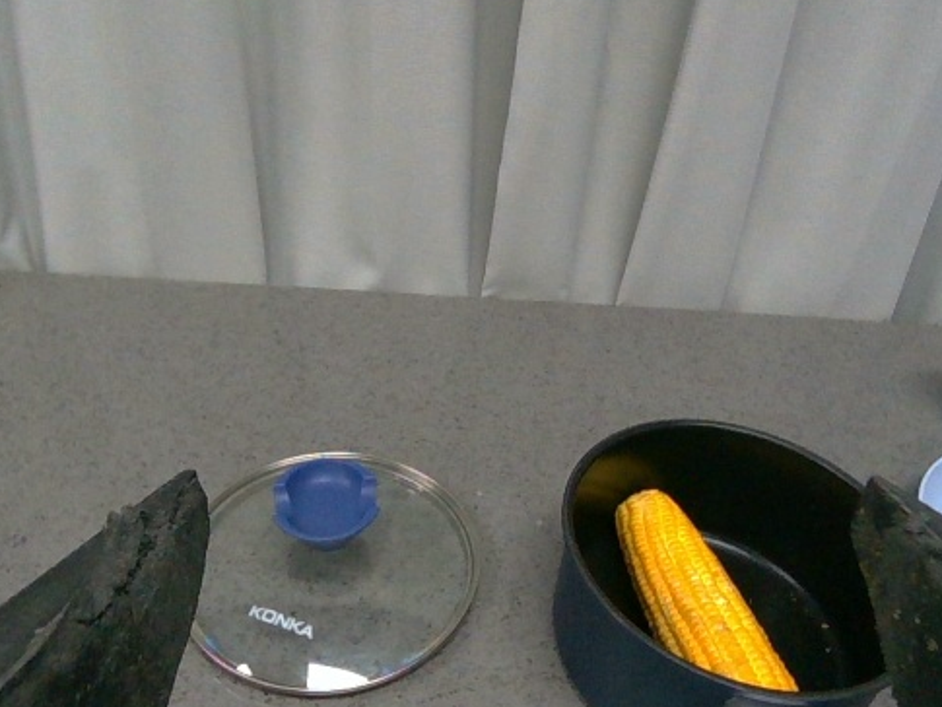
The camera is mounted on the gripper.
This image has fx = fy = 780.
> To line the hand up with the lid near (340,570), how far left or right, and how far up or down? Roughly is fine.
7 cm to the left, 26 cm down
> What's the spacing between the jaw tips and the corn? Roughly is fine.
29 cm
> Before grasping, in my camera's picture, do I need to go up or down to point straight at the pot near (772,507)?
down
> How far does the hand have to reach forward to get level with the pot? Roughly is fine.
26 cm
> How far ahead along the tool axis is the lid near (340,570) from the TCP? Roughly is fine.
24 cm
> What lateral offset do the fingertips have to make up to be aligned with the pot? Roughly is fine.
17 cm to the right
